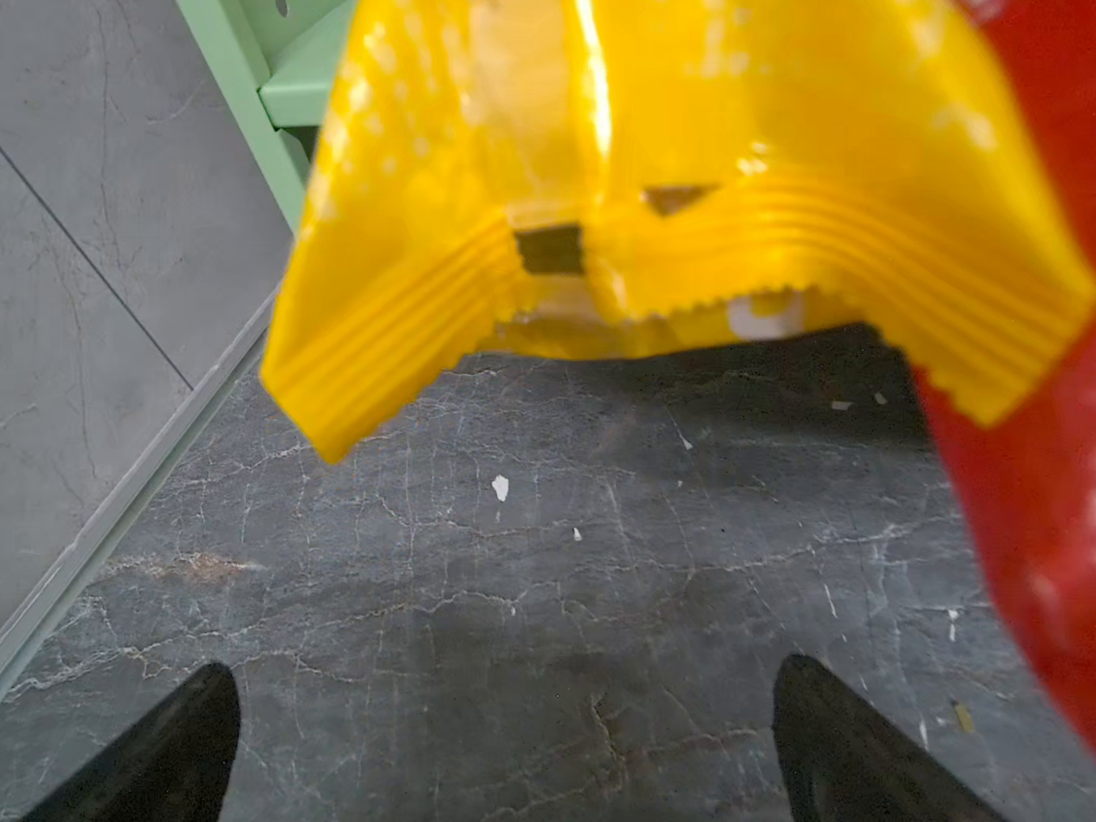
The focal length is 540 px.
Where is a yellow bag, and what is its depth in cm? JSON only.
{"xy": [661, 141], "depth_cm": 5.1}
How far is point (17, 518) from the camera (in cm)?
25.6
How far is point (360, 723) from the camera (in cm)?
16.0
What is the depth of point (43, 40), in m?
0.25
